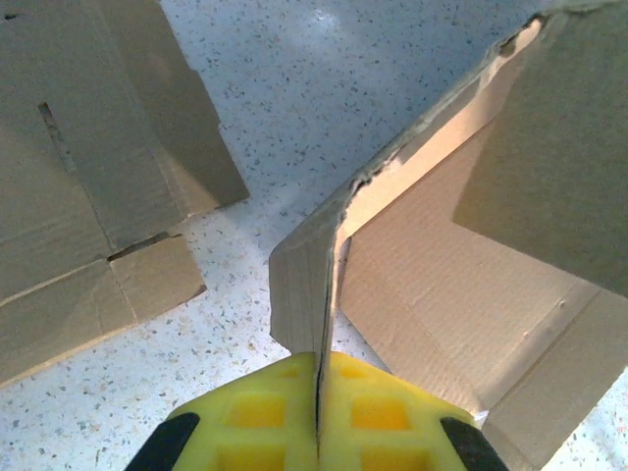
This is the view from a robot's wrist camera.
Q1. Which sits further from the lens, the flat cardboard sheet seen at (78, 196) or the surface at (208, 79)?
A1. the surface at (208, 79)

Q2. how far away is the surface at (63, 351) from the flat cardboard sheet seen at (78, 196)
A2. 7.9 cm

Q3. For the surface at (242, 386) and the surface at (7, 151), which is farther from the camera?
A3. the surface at (7, 151)

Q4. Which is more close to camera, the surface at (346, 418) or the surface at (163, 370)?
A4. the surface at (346, 418)

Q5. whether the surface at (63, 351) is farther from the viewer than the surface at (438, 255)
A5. no

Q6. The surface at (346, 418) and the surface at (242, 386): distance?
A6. 2.1 cm

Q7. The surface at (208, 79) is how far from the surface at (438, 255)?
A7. 17.9 cm

